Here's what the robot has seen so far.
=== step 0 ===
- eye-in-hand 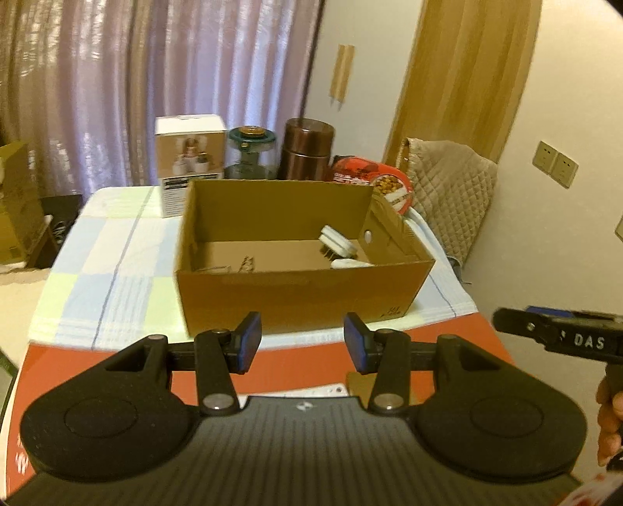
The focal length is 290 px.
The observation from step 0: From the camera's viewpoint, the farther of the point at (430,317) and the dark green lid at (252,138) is the dark green lid at (252,138).
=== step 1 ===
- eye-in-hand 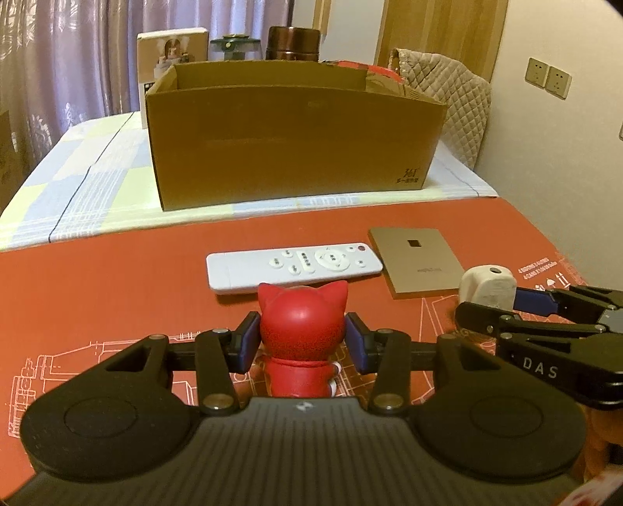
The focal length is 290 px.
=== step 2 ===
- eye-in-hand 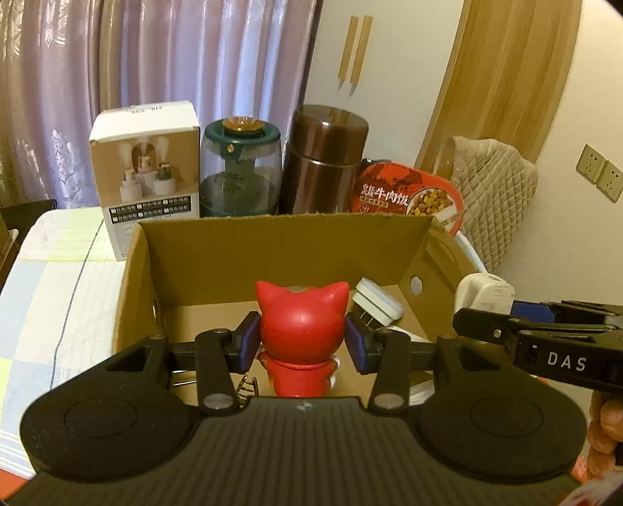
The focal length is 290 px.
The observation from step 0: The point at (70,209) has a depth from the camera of 116cm.
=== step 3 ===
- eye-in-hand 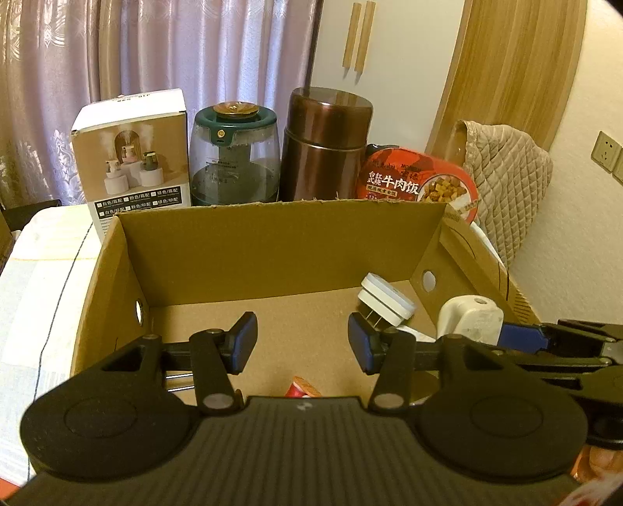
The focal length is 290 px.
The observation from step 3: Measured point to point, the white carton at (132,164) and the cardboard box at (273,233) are 17cm apart.
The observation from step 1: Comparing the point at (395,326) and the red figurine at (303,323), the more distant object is the point at (395,326).
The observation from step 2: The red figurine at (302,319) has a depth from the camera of 13cm.
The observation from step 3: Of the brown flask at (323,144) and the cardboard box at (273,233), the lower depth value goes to the cardboard box.
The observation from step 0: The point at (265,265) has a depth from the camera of 49cm.
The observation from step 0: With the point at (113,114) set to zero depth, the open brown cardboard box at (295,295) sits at -76cm.
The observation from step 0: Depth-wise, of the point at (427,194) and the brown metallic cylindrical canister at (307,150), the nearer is the brown metallic cylindrical canister at (307,150).
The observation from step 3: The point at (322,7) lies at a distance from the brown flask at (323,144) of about 94cm.
